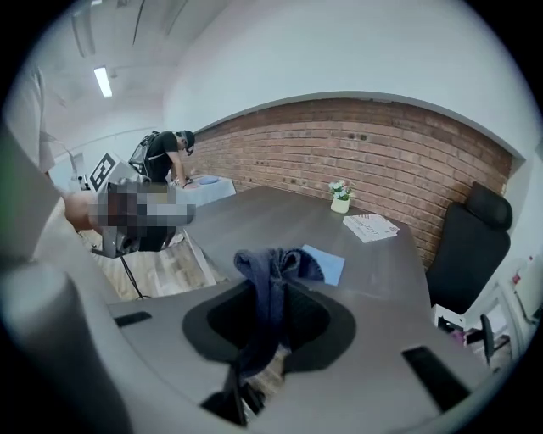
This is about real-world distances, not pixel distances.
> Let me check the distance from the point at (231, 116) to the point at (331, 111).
89.0cm.
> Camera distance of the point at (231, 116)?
100.4cm.
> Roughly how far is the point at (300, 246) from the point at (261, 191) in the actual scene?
66.4cm.
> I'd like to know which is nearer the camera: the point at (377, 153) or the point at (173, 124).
The point at (377, 153).
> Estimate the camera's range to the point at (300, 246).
46.9cm.
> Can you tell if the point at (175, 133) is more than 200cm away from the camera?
No.
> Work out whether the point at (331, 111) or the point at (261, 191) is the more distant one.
The point at (261, 191).
